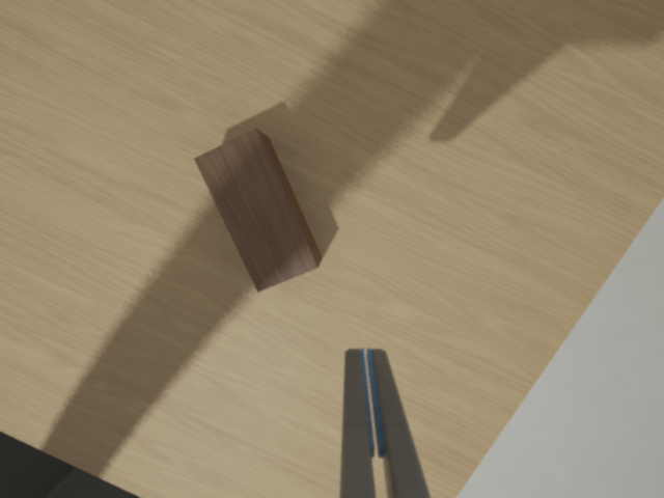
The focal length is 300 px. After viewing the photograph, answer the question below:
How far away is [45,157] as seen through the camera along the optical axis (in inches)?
9.59

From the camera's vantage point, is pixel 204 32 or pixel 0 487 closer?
pixel 204 32

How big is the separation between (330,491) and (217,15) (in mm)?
402

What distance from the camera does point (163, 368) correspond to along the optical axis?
26.8 centimetres

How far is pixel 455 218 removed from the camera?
0.231 metres

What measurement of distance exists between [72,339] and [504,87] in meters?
0.405

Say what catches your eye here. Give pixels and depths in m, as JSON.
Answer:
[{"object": "block", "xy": [259, 210], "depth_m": 0.206}]

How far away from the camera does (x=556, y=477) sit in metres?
1.080

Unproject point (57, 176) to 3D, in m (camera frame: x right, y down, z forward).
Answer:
(-0.221, -0.058, 0.245)

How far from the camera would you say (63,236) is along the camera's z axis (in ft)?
0.832

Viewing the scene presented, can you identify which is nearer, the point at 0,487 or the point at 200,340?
the point at 200,340

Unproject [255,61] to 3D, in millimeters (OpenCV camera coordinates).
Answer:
(-56, -136, 222)

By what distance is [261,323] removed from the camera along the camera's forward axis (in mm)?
255

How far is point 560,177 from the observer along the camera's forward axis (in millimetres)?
222

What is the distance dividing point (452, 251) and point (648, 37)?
0.620 ft

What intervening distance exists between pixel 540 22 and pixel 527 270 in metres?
0.173

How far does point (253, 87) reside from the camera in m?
0.225

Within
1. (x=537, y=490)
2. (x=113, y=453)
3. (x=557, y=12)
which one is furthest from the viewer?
(x=537, y=490)
